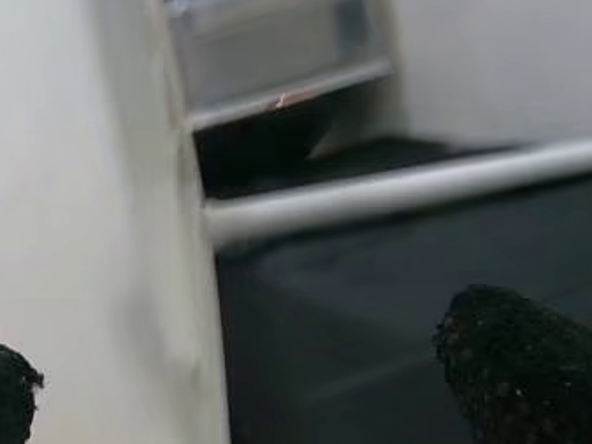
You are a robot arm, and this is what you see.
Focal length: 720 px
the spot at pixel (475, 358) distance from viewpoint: 9.3cm.
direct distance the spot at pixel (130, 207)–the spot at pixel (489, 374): 7.8cm.
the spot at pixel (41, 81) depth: 12.6cm.
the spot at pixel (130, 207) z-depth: 13.9cm.
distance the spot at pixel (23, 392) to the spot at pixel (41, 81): 6.0cm.
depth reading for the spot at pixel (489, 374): 9.0cm.
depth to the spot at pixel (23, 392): 9.3cm.
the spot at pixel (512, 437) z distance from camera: 8.7cm.
